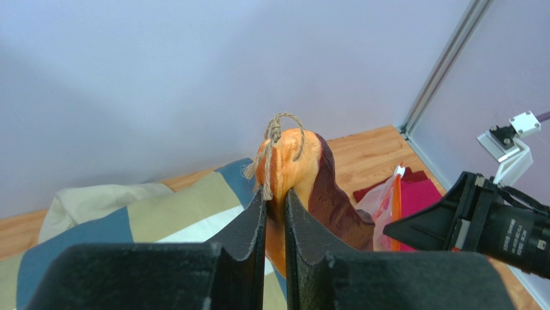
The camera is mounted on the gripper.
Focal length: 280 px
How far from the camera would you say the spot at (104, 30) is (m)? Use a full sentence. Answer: The z-distance from the camera to the spot at (104, 30) is 0.424m.
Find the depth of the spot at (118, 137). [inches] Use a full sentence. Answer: Measured from the camera, the spot at (118, 137) is 22.9in away.
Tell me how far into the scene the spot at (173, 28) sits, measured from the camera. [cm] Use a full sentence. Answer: Measured from the camera, the spot at (173, 28) is 45.5cm away.
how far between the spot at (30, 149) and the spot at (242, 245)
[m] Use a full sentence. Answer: The actual distance between the spot at (30, 149) and the spot at (242, 245) is close to 0.649m.
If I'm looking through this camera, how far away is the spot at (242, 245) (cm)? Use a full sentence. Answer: In camera coordinates, the spot at (242, 245) has a depth of 7.5cm.
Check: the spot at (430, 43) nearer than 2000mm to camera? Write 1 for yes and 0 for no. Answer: 1
